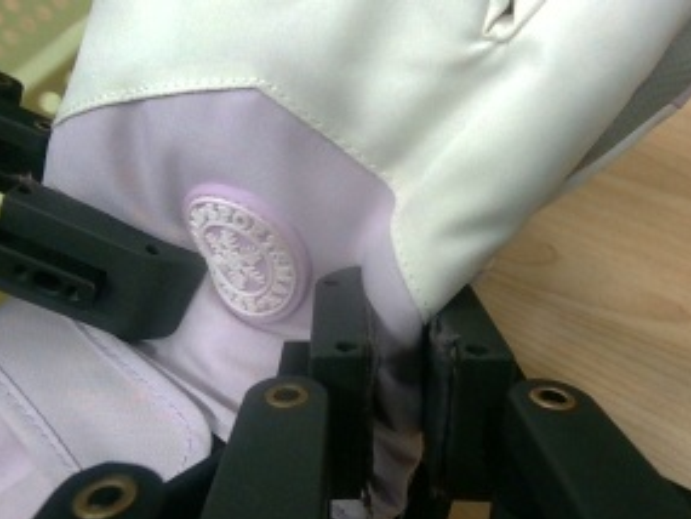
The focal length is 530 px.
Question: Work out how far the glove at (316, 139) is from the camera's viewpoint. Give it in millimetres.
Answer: The camera is separated from the glove at (316, 139) by 80 mm.

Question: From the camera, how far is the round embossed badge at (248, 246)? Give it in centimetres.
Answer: The depth of the round embossed badge at (248, 246) is 9.1 cm.

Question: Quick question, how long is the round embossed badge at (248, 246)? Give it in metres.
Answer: The longest measurement of the round embossed badge at (248, 246) is around 0.025 m.

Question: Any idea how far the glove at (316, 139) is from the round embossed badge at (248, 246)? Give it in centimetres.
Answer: The vector from the glove at (316, 139) to the round embossed badge at (248, 246) has a length of 2.2 cm.

